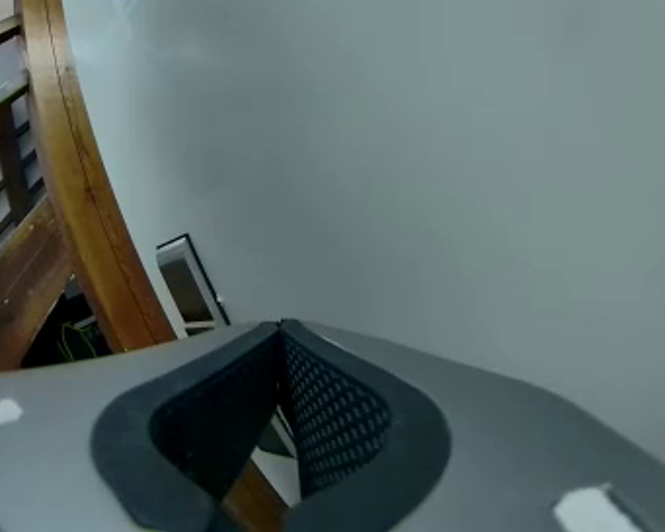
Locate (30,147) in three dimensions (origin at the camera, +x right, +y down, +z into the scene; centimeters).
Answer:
(-194.8, -64.6, 119.0)

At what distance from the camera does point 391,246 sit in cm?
21.2

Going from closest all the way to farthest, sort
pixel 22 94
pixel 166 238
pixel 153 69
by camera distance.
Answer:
1. pixel 153 69
2. pixel 166 238
3. pixel 22 94

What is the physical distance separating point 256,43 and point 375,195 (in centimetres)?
15.0

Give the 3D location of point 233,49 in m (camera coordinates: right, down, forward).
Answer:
(-0.078, -0.173, 0.185)

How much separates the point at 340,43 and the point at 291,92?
0.051 m

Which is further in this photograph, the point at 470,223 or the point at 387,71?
the point at 470,223

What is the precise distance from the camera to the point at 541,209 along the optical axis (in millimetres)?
164

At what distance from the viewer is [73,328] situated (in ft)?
2.839

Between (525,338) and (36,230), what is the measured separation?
919 millimetres

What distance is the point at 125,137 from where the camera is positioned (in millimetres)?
280

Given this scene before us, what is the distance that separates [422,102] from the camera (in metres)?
0.161

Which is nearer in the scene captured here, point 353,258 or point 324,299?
point 353,258

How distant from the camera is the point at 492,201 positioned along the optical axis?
173 mm

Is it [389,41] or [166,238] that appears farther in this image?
[166,238]

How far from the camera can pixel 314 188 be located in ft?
0.704

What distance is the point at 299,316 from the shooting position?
0.277m

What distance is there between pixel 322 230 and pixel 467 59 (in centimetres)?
15.5

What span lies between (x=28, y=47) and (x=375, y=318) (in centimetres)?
96.0

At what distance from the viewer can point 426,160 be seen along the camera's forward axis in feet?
0.581

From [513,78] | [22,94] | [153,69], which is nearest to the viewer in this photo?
[513,78]

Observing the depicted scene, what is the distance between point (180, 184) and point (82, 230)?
0.456 metres

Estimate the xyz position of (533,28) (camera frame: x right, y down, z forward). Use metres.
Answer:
(0.122, -0.124, 0.118)
